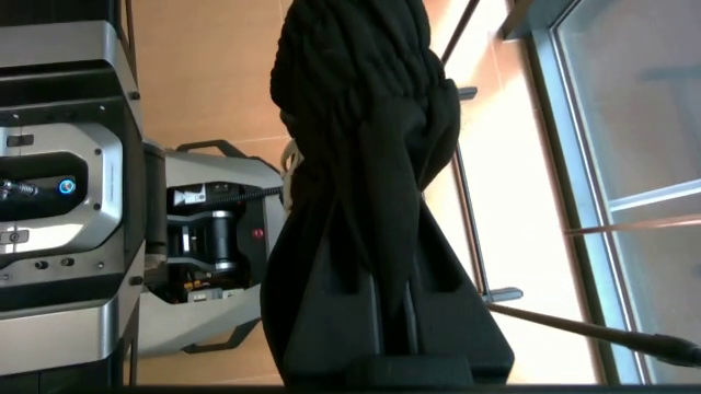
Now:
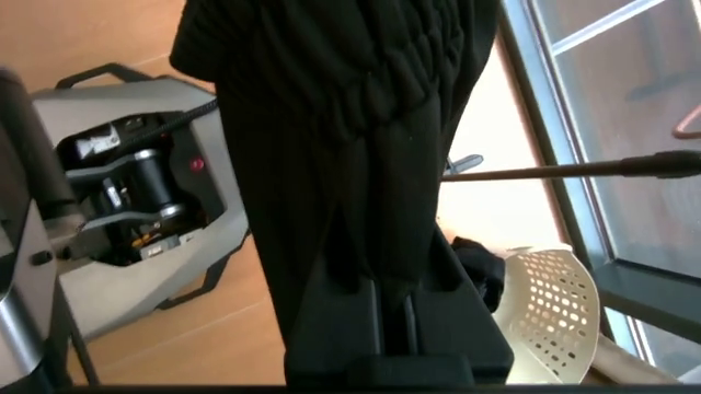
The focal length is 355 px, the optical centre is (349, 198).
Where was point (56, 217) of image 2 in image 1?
[152, 253]
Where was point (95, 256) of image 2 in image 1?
[152, 287]
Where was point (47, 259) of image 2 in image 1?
[139, 283]
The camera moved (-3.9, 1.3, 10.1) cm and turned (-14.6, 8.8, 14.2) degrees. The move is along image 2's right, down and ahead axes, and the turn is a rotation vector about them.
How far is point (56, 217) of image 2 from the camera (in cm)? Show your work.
In image 1: (152, 253)
Lens distortion: small
Corrected for the turn = (152, 253) rotated by (14.6, -8.8, -14.2) degrees = (91, 221)
Shift in x = 91 - 56 = 35 px
Pixels from centre = 91 - 349 = -258 px
Depth = (focal length * move right - pixels from centre * move ahead) / shift = (355 * (-3.9) - (-258) * 10.1) / 35 = (-1384.5 - (-2605.8)) / 35 = 1221.3 / 35 = 34.9 cm
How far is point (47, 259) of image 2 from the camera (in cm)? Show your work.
In image 1: (139, 283)
Lens distortion: small
Corrected for the turn = (139, 283) rotated by (14.6, -8.8, -14.2) degrees = (90, 254)
Shift in x = 90 - 47 = 43 px
Pixels from centre = 90 - 349 = -259 px
Depth = (focal length * move right - pixels from centre * move ahead) / shift = (355 * (-3.9) - (-259) * 10.1) / 43 = (-1384.5 - (-2615.9)) / 43 = 1231.4 / 43 = 28.6 cm
